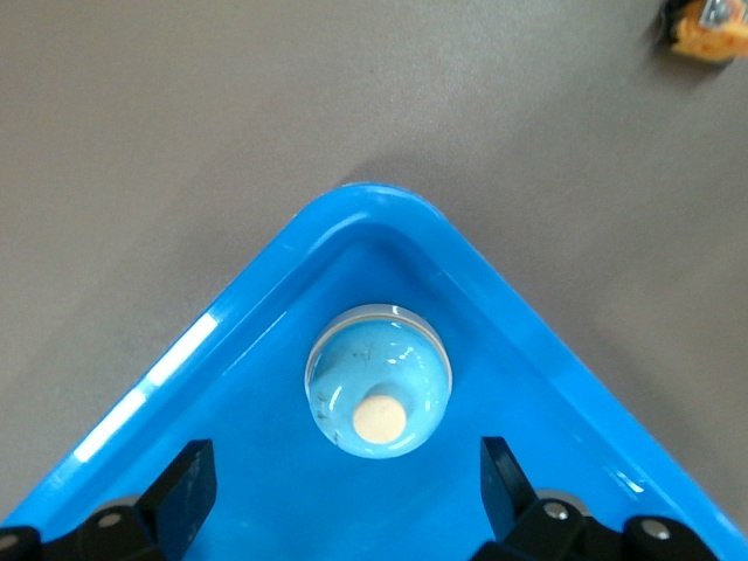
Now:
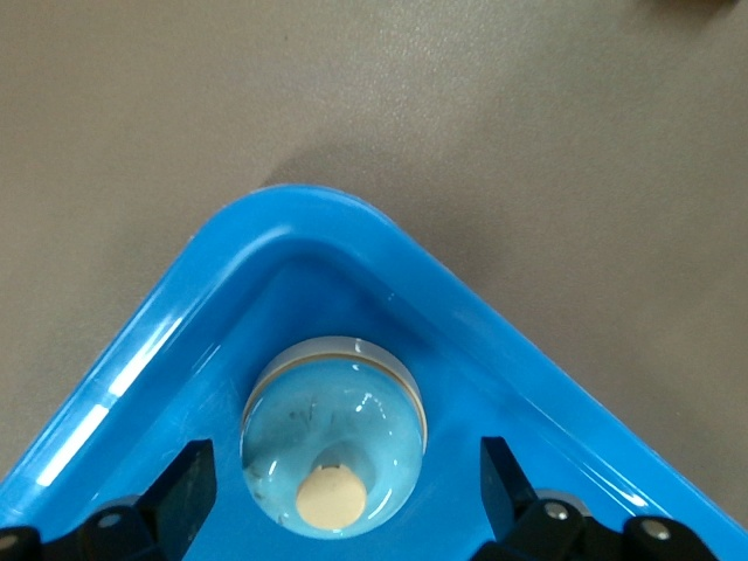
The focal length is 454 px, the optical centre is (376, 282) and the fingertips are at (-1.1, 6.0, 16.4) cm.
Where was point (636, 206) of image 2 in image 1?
[632, 222]
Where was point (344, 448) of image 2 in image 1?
[391, 383]
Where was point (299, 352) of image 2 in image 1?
[360, 312]
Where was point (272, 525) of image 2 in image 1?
[328, 443]
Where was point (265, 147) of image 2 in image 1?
[347, 153]
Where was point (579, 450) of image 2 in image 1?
[583, 425]
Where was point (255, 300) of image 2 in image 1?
[326, 271]
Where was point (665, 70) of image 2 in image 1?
[662, 118]
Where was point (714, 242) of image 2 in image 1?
[693, 256]
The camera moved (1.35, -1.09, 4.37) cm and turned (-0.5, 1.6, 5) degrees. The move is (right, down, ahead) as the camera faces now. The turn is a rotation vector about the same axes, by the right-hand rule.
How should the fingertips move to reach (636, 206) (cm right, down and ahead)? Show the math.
In image 1: (632, 222)
Lens distortion: small
With the camera's turn undone = (632, 222) rotated by (0.5, -1.6, -5) degrees = (610, 198)
Parallax in x = 610 − 636 = -26 px
Pixels from centre = 610 − 376 = 234 px
Depth = (focal length × move right − pixels from centre × move ahead) ÷ parallax = (454 × 1.35 − 234 × 4.37) ÷ (-26) = (612.9 − 1022.58) ÷ (-26) = -409.68 ÷ (-26) = 15.8 cm
Right of the camera = (x − centre x) × depth ÷ focal length = (636 − 376) × 15.8 ÷ 454 = 9.0 cm
Down from the camera = (y − centre y) × depth ÷ focal length = (206 − 282) × 15.8 ÷ 454 = -2.6 cm
Offset = (right, down, depth) − fingertips = (9.0, -2.6, 15.8) − (-1.1, 6.0, 16.4) = (10.1, -8.6, -0.6) cm
If I closed now, would that point be between the fingertips? no
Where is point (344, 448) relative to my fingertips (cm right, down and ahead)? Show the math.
In image 1: (391, 383)
Lens distortion: small
With the camera's turn undone = (391, 383) rotated by (0.5, -1.6, -5) degrees = (387, 378)
Parallax in y = 378 − 448 = -70 px
Pixels from centre = 378 − 282 = 96 px
Depth = (focal length × move down − pixels from centre × move ahead) ÷ parallax = (454 × (-1.09) − 96 × 4.37) ÷ (-70) = (-494.86 − 419.52) ÷ (-70) = -914.38 ÷ (-70) = 13.1 cm
Right of the camera = (x − centre x) × depth ÷ focal length = (344 − 376) × 13.1 ÷ 454 = -0.9 cm
Down from the camera = (y − centre y) × depth ÷ focal length = (448 − 282) × 13.1 ÷ 454 = 4.8 cm
Offset = (right, down, depth) − fingertips = (-0.9, 4.8, 13.1) − (-1.1, 6.0, 16.4) = (0.2, -1.2, -3.3) cm
If I closed now, would that point be between the fingertips? maybe
